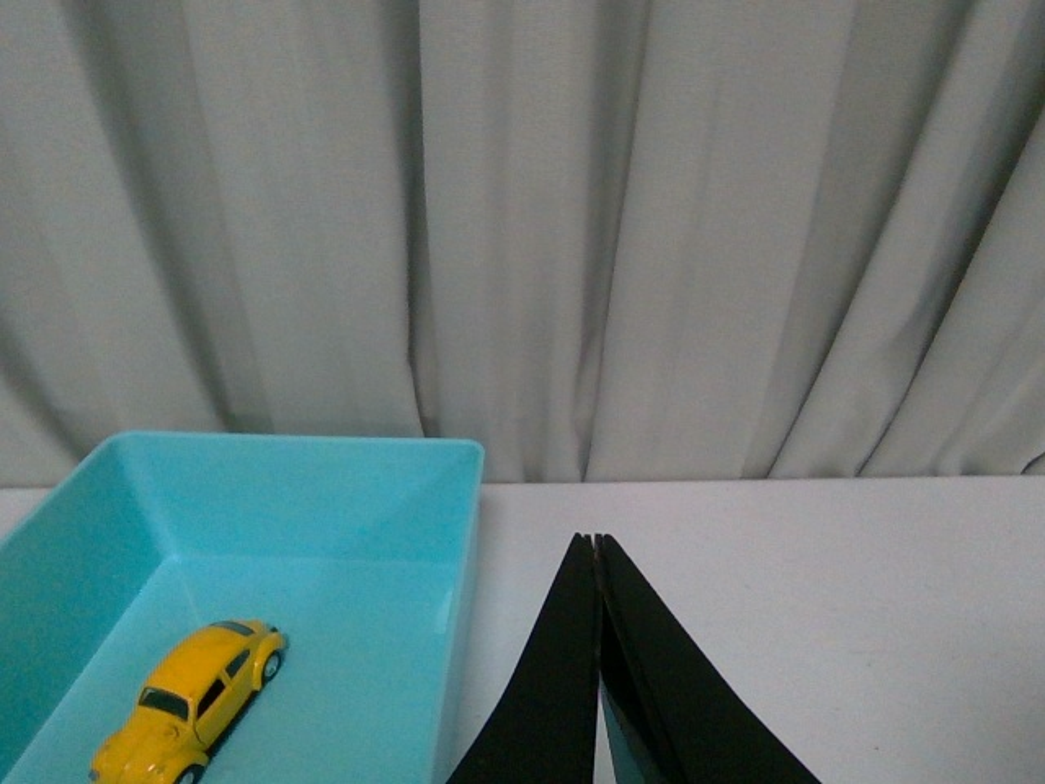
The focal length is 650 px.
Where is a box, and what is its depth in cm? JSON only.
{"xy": [466, 541], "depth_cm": 32.7}
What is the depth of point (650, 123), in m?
0.366
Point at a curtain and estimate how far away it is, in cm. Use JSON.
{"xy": [523, 229], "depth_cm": 40.6}
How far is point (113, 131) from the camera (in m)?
0.372
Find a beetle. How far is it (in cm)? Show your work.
Pixel: (190, 722)
Edges: (146, 679), (222, 733)
Size in the image = √((222 − 146)² + (733 − 679)²) = 93 px
True size ≈ 4.7 cm
Depth = focal length × true size / size in the image = 650 × 4.7 / 93 = 32.8 cm
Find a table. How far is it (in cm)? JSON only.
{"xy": [849, 606], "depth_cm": 43.5}
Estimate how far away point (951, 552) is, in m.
0.476
